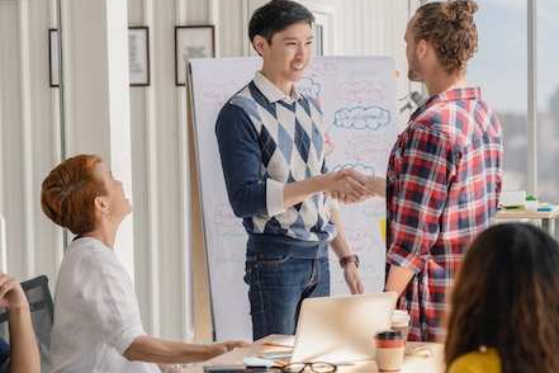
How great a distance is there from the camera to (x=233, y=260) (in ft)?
14.9

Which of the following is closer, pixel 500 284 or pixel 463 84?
pixel 500 284

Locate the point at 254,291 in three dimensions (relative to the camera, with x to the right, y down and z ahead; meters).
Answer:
(-0.09, 0.37, 3.68)

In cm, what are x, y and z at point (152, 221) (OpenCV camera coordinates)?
(-73, 20, 607)

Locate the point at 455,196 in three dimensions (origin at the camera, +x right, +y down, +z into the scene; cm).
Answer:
(49, 3, 294)

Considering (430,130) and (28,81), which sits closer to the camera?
(430,130)

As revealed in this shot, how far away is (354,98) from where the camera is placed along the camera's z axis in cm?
498

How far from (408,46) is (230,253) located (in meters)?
1.71

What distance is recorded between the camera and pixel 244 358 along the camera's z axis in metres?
2.82

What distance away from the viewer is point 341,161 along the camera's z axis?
503cm

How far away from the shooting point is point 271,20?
374 centimetres

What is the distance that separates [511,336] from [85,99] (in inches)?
113

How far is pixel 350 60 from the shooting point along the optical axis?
497 centimetres

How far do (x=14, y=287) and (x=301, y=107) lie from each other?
136 centimetres

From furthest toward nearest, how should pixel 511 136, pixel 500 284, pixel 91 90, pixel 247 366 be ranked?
pixel 511 136, pixel 91 90, pixel 247 366, pixel 500 284

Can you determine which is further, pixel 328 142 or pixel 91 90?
pixel 328 142

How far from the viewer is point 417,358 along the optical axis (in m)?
2.85

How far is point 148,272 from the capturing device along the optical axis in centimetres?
611

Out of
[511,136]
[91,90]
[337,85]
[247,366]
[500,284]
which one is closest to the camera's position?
[500,284]

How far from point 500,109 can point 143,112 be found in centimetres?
394

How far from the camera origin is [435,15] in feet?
9.90

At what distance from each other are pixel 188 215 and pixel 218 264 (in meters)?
1.52

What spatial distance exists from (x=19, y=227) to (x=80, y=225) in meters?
2.78
